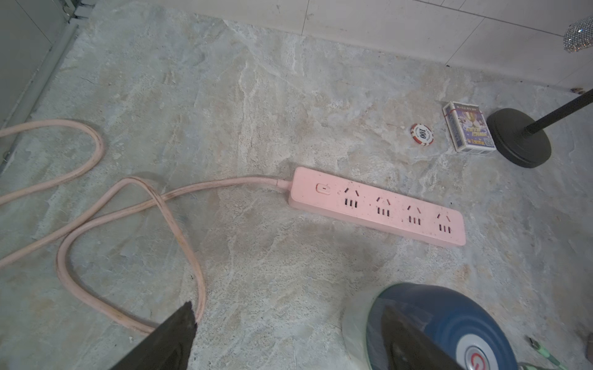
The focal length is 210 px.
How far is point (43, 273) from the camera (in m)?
0.20
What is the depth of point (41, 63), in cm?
27.6
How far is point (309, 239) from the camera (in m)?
0.25
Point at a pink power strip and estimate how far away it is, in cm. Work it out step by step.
Location: (330, 195)
Edges: (292, 185), (464, 231)
Size in pixels = √((464 − 292)² + (231 − 185)²) = 178 px
True size ≈ 22.3 cm
Distance = focal length × true size / size in pixels = 210 × 22.3 / 178 = 26.3 cm
